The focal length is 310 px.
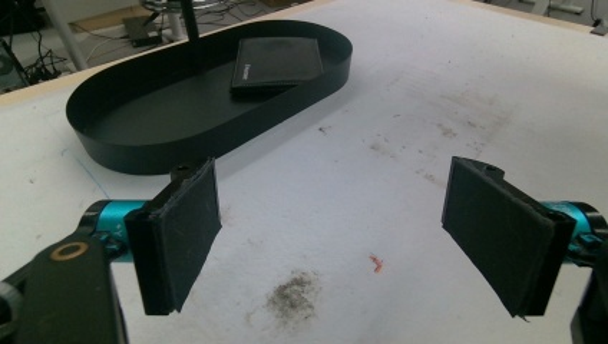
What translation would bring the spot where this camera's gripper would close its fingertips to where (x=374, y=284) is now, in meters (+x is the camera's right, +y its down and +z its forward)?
(0.031, 0.058, 0.067)

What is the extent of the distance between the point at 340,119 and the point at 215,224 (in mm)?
220

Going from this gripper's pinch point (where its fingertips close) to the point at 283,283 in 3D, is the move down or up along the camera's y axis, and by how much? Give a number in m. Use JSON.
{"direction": "down", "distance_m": 0.057}

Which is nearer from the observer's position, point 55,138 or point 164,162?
point 164,162

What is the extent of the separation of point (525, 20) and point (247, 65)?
0.52 meters

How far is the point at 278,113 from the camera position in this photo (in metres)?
0.28

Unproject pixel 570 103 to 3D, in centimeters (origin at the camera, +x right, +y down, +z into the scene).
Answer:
(29.0, -7.5, 33.7)

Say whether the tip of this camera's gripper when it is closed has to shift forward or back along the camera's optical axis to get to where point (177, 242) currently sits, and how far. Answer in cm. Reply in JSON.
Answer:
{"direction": "back", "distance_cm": 3.8}

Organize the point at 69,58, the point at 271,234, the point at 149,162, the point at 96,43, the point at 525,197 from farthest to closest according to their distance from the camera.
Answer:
the point at 96,43, the point at 69,58, the point at 149,162, the point at 271,234, the point at 525,197

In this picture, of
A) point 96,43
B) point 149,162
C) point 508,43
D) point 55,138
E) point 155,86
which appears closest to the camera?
point 149,162

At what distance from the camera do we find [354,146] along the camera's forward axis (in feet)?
0.89

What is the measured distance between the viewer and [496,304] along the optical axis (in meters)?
0.17

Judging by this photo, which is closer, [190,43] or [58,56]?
[190,43]

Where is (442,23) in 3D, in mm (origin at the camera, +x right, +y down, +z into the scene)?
(232, -250, 519)

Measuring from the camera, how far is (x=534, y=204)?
7.3 cm

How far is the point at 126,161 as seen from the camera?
0.755 ft

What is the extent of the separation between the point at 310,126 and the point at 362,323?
7.03 inches

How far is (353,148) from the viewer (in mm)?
270

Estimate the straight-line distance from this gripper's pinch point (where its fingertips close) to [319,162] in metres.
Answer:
0.14

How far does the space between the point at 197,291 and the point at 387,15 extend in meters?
0.54

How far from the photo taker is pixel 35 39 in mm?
1768

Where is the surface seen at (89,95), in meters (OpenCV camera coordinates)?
(-0.195, -0.070, 0.280)

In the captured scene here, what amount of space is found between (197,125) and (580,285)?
30.1 cm

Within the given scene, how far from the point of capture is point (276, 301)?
0.562ft

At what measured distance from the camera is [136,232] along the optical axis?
68 millimetres

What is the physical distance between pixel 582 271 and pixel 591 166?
120 millimetres
